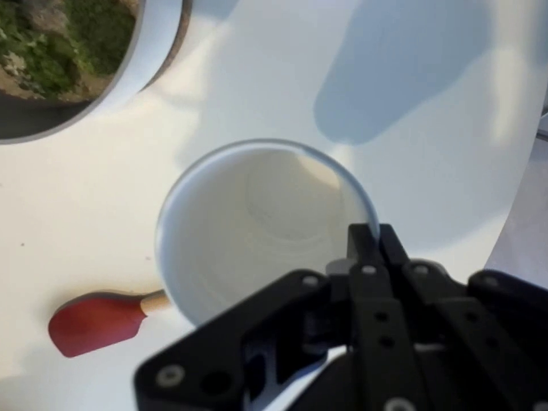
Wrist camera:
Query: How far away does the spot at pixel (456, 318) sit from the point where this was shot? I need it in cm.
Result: It's about 9.5 cm away.
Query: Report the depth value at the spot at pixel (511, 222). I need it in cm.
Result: That's 124.1 cm.
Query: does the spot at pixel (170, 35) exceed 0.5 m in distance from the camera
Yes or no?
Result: no
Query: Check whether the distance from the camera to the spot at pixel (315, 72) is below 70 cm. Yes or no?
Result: yes
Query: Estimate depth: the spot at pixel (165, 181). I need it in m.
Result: Around 0.386 m.
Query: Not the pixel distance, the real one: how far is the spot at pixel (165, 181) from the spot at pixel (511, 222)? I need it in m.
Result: About 1.187 m, straight-line.
